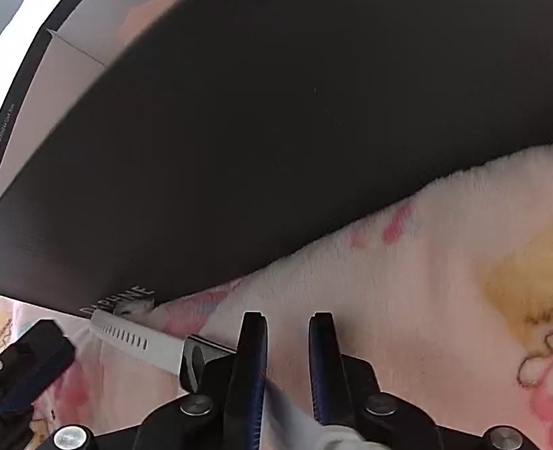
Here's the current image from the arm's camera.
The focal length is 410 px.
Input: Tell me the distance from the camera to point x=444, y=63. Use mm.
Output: I'd say 82 mm.
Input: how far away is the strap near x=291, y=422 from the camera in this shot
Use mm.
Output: It's about 90 mm away.
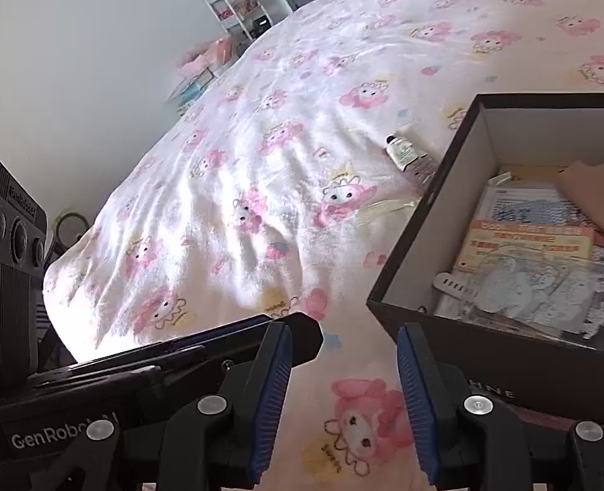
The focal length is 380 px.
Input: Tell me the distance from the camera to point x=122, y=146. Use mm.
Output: I'd say 2084 mm.
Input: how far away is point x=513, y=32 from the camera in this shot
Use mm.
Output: It's about 488 mm away.
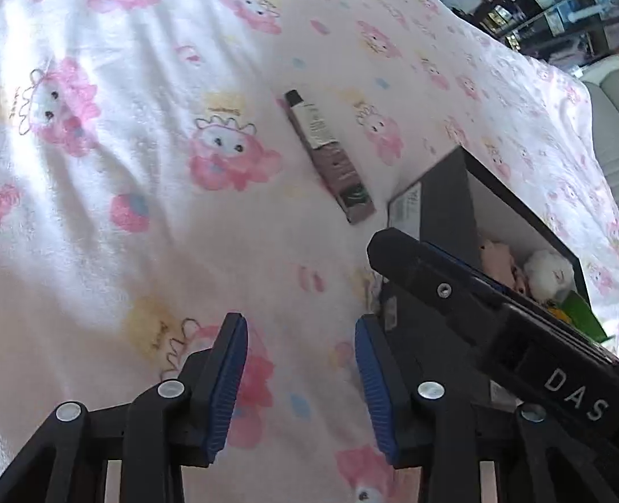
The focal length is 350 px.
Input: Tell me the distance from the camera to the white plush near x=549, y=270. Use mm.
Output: I'd say 360 mm.
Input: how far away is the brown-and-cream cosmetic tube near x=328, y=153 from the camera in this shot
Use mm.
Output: It's about 322 mm away.
